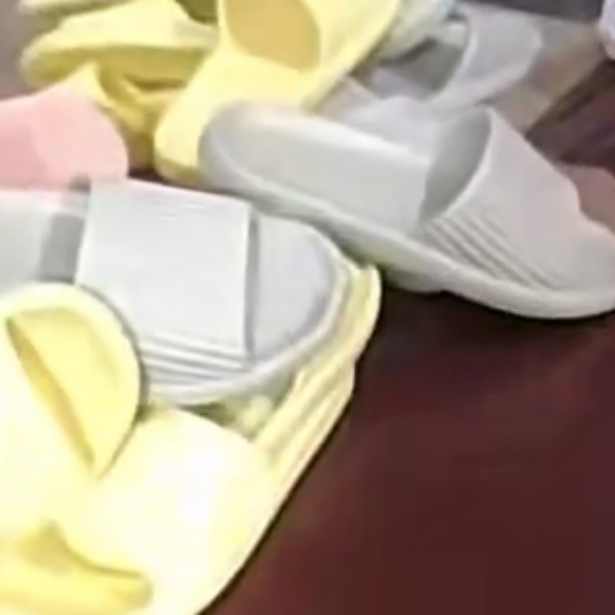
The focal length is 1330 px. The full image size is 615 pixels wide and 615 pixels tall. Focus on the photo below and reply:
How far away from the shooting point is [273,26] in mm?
949

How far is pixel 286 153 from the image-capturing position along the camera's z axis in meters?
0.789

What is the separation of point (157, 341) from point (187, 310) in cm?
2.1

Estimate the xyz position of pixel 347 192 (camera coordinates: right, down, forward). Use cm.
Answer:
(2.4, -6.9, 80.0)

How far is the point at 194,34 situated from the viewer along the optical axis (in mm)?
1018

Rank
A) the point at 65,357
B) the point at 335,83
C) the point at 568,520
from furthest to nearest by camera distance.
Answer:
the point at 335,83
the point at 568,520
the point at 65,357

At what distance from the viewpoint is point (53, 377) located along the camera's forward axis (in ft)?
1.992

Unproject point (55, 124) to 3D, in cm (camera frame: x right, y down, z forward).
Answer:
(-15.8, -11.5, 83.7)

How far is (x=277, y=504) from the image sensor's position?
691 mm

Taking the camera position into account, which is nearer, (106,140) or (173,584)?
(173,584)

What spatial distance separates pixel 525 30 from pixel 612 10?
0.071 m

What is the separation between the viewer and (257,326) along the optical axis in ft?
2.237

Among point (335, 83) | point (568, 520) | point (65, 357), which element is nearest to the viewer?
point (65, 357)

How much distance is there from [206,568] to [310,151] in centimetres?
27.6

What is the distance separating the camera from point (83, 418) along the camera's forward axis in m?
0.620

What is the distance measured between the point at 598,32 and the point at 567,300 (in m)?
0.396

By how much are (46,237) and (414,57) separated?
1.624ft

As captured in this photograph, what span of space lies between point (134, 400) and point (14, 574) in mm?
102

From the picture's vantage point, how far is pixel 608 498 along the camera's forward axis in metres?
0.793

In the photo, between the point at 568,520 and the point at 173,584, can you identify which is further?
the point at 568,520

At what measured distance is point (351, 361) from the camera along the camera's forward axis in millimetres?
747

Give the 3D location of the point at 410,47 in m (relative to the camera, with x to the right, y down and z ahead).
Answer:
(0.080, -0.201, 1.040)

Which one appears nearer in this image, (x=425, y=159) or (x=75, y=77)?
(x=425, y=159)
